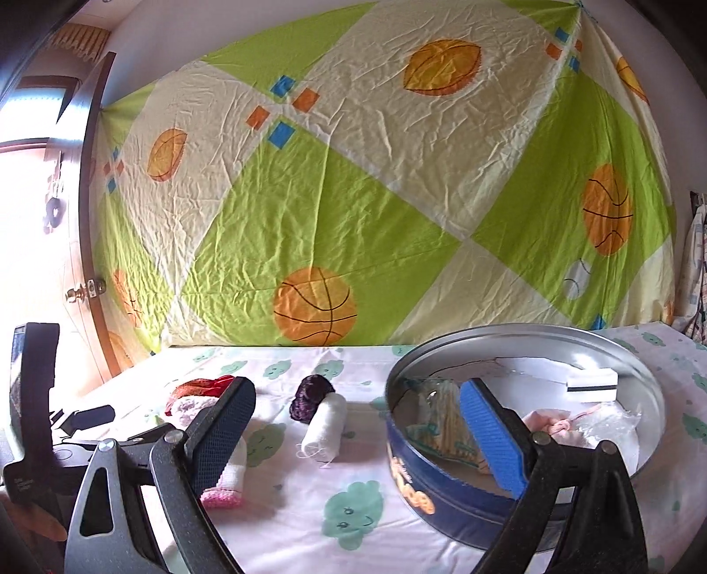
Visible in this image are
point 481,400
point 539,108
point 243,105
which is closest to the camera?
point 481,400

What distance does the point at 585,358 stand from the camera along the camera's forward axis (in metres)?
0.24

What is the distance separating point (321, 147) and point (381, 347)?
0.33 m

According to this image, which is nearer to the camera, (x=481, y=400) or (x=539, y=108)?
(x=481, y=400)

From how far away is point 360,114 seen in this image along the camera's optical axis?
335 millimetres

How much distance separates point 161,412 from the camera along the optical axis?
0.30 metres

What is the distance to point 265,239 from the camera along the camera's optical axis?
418mm

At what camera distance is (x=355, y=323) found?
453 mm

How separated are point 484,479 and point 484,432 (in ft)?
0.41

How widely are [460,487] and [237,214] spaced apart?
0.47 meters

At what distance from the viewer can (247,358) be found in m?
0.49

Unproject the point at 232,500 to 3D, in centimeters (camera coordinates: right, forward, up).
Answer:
(-10.0, 15.9, -15.8)

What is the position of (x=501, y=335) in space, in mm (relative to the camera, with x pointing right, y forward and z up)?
(186, 313, -40)

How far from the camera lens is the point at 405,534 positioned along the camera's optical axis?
0.443 feet

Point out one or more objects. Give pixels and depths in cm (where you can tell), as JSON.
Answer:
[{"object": "gauze roll", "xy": [325, 424], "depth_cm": 23.5}, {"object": "blue tin", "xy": [464, 495], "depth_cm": 10.9}, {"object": "white box", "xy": [592, 380]}]

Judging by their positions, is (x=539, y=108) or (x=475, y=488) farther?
(x=539, y=108)

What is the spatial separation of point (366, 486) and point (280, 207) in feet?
1.28

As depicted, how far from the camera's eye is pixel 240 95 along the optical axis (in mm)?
353
